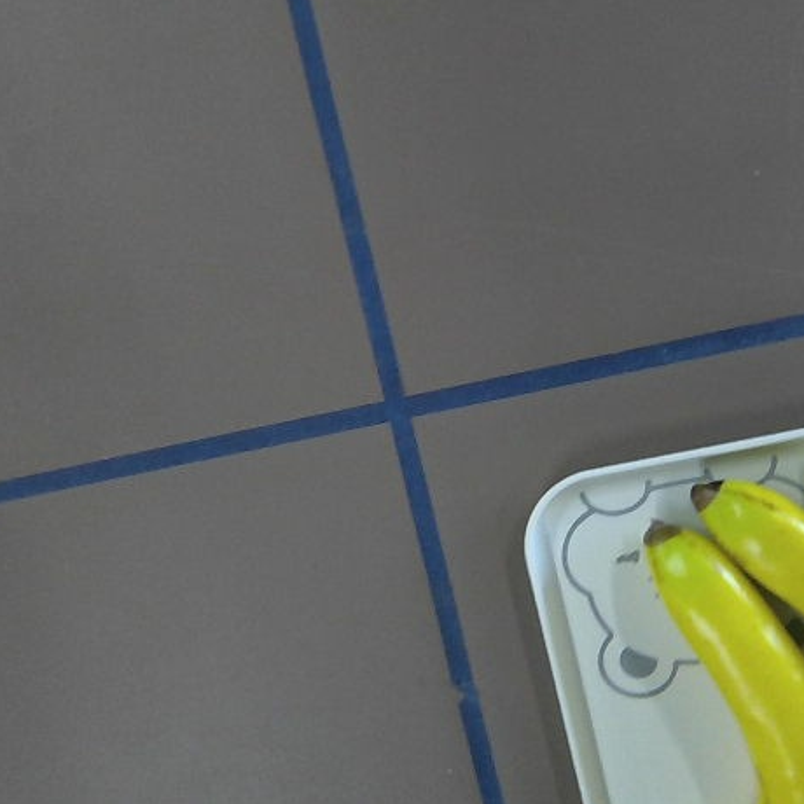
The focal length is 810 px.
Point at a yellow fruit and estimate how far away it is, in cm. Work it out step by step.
Position in the image: (769, 684)
Edge pixels: (717, 684), (798, 647)
Size in the image = sqrt((798 - 717)^2 + (684 - 647)^2) = 89 px
Real size: about 3.6 cm
Distance from the camera = focal length * real size / size in the image = 810 * 3.6 / 89 = 32.8 cm
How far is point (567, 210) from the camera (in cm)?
34.9
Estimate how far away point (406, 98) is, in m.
0.35
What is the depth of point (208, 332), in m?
0.37
